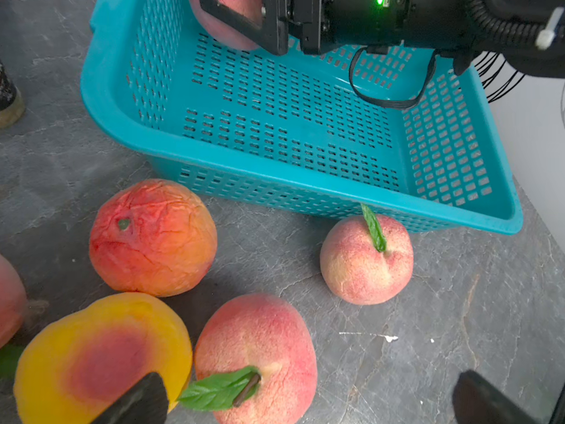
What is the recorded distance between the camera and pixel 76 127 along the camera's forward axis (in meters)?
0.252

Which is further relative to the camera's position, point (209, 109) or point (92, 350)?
point (209, 109)

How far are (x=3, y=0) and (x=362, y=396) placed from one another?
0.429 meters

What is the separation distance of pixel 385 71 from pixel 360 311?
295 mm

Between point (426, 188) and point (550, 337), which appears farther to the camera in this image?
point (550, 337)

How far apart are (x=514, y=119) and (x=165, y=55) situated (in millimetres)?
592

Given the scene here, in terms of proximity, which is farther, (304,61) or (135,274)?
(304,61)

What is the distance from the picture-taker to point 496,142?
30.0 centimetres

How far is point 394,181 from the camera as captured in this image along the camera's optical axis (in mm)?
369

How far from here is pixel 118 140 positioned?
15.2 centimetres

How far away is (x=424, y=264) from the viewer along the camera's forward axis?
0.342m

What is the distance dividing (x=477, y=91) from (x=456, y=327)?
0.824 feet

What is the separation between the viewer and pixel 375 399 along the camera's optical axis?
260 millimetres

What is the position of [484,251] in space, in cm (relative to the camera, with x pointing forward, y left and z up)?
(39.4, -27.9, -5.1)

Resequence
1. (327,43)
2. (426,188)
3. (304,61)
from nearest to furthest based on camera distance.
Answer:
(327,43) < (426,188) < (304,61)

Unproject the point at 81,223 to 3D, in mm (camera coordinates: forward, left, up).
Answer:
(228, 141, -8)

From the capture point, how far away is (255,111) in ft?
1.062

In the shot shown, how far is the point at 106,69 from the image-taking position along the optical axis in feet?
0.530

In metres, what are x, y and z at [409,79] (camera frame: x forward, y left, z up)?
(0.401, -0.175, 0.169)

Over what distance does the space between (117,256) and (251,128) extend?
0.184 m

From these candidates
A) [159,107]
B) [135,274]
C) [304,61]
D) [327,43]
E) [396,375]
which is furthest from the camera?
[304,61]

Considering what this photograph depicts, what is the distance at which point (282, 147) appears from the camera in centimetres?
32.6

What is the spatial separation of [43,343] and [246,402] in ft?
0.338
